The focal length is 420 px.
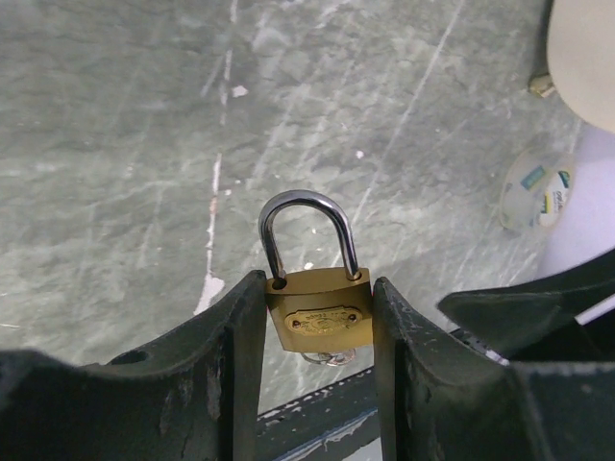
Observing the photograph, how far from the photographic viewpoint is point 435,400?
6.3cm

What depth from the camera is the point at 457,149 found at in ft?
1.316

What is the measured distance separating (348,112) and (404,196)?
109 mm

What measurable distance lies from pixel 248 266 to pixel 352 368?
189mm

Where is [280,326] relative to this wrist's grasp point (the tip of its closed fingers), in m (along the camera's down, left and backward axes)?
(0.016, 0.015, -0.001)

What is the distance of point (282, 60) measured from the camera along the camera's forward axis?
9.95 inches

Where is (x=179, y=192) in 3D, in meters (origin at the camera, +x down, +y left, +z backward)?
(-0.022, 0.072, -0.242)

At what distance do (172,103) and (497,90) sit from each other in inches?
13.05

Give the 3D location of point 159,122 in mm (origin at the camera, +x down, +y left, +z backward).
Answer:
(-56, 77, -222)

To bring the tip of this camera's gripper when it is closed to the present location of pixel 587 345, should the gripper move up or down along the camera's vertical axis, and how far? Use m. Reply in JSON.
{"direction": "down", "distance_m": 0.046}

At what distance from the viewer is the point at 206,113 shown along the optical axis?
0.235m

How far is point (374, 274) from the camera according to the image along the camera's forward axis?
0.385 metres

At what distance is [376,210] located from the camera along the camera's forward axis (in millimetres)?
354

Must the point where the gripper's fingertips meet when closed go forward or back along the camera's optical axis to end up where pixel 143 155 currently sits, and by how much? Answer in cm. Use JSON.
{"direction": "forward", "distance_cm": 7.4}

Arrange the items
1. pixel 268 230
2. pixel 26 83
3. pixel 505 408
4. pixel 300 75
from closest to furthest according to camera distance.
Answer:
1. pixel 505 408
2. pixel 268 230
3. pixel 26 83
4. pixel 300 75

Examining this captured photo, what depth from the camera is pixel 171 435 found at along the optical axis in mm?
67

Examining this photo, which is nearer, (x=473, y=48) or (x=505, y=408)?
(x=505, y=408)

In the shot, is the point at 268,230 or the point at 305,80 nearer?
the point at 268,230

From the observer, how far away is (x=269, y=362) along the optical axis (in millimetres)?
338

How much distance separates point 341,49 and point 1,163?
20.0cm

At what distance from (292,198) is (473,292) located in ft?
0.453

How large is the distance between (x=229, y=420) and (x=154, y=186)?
0.535 ft

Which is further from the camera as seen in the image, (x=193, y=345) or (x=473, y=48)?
(x=473, y=48)

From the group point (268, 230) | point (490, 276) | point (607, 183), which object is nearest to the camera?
point (268, 230)

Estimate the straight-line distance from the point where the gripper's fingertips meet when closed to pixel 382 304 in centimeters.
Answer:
3.3

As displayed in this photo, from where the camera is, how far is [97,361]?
0.247m

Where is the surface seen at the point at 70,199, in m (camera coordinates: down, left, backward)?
(-0.015, 0.114, -0.210)
